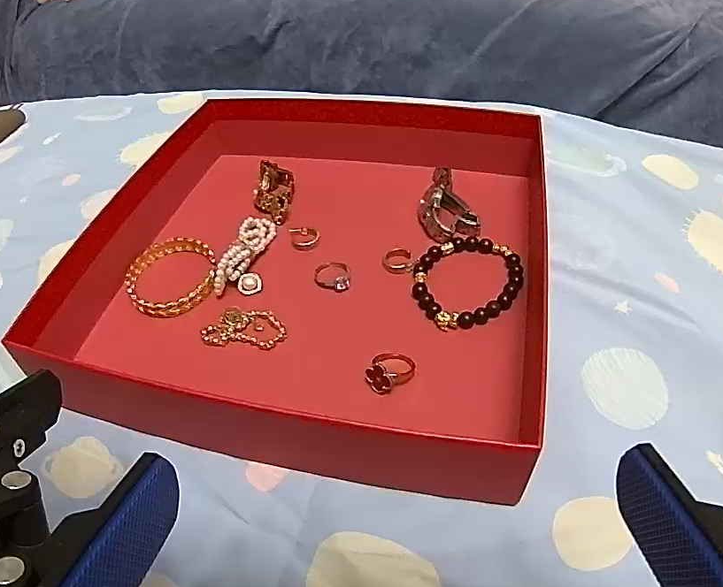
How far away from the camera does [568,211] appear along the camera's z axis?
32.9 cm

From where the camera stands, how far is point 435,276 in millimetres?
297

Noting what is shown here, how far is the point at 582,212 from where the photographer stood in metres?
0.33

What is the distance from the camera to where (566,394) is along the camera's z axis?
0.24m

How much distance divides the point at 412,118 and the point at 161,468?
0.31m

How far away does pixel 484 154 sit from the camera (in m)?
0.36

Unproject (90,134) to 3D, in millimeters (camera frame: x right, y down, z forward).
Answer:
(-262, -151, 463)

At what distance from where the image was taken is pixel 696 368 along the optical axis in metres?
0.24

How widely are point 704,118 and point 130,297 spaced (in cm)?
84.7

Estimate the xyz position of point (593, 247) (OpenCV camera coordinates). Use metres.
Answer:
(0.138, -0.028, 0.305)

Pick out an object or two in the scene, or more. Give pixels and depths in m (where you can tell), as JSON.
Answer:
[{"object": "dark bead bracelet", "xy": [468, 285]}, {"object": "flower ring", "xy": [390, 374]}, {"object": "gold watch", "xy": [275, 186], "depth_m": 0.364}, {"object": "dark watch", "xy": [446, 217], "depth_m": 0.334}, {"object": "gold bangle", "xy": [169, 277]}, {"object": "shallow red tray", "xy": [304, 427], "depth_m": 0.192}]

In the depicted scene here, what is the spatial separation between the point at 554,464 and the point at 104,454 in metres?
0.20

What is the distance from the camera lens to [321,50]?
2.786 feet

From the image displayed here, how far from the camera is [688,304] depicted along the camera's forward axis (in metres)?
0.27

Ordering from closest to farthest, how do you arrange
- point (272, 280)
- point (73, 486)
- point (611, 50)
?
point (73, 486) → point (272, 280) → point (611, 50)

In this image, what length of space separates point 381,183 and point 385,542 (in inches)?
9.43

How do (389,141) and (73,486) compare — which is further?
(389,141)

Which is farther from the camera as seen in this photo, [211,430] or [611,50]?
[611,50]
